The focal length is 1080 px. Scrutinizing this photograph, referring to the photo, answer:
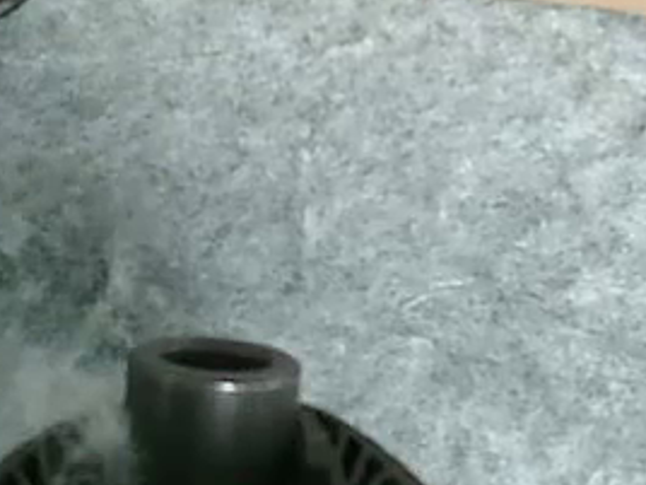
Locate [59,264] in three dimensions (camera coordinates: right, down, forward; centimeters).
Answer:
(-4.8, 0.4, 19.6)

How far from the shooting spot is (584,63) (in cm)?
22.2

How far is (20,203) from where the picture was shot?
0.20 meters

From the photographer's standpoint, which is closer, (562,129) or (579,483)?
(579,483)

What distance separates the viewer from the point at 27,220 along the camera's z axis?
0.20m

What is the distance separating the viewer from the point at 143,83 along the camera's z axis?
21.0cm

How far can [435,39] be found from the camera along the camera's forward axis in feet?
0.72

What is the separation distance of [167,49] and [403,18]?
0.05m

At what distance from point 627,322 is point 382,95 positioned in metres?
0.06

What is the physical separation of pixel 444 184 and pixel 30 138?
8.0 centimetres

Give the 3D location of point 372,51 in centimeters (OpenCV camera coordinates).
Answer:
(1.0, -3.8, 21.8)

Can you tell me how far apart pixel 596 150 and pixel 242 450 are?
0.409 ft

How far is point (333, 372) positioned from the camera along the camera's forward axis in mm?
194

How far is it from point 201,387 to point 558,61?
136mm

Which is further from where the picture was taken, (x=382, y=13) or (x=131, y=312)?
(x=382, y=13)

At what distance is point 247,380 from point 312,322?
83 mm

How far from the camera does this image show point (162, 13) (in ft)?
0.71

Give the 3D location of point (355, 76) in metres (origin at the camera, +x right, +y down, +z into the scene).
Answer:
(0.006, -0.033, 0.216)

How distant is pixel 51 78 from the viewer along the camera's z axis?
0.21 meters

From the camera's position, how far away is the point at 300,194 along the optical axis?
20.5 centimetres

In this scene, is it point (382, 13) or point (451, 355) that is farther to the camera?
point (382, 13)
